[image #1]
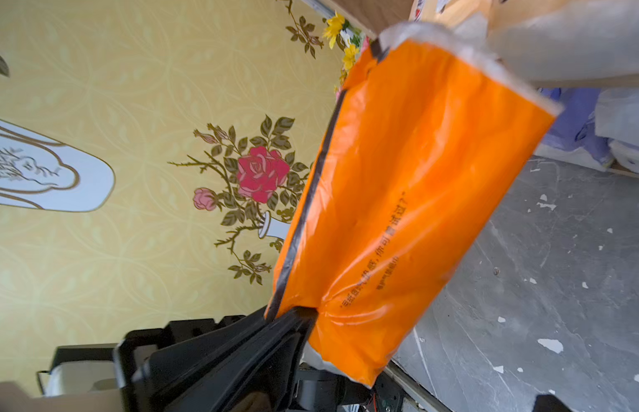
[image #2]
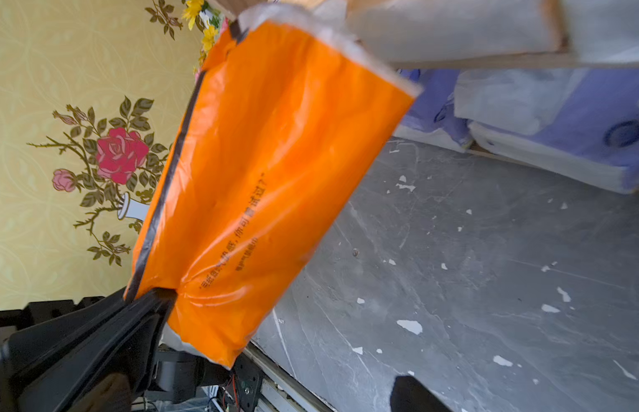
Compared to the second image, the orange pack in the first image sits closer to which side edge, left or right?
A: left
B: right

B

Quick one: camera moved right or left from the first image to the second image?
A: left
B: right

B

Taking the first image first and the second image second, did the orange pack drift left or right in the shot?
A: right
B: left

B

